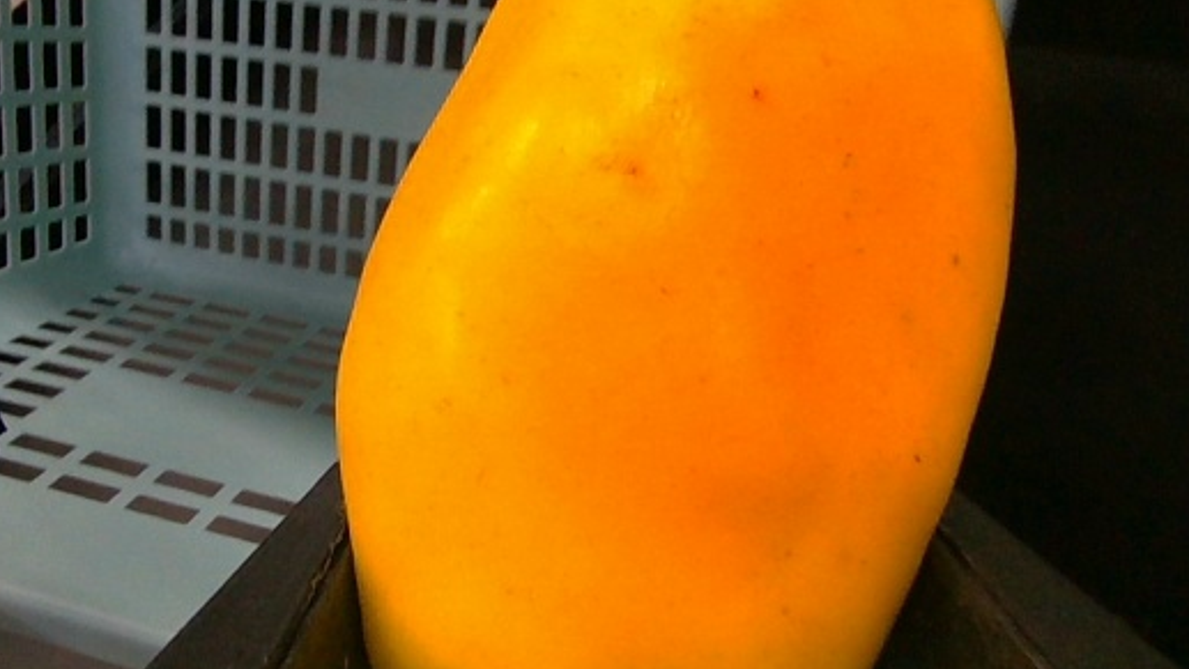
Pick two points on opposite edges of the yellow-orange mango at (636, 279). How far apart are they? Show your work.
True size: about 5.1 cm
Opposite edges: (403, 177), (969, 425)
Apparent size = sqrt((969 - 403)^2 + (425 - 177)^2) = 618 px
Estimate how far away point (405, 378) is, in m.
0.070
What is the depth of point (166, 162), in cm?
43.7
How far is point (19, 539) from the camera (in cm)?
27.7
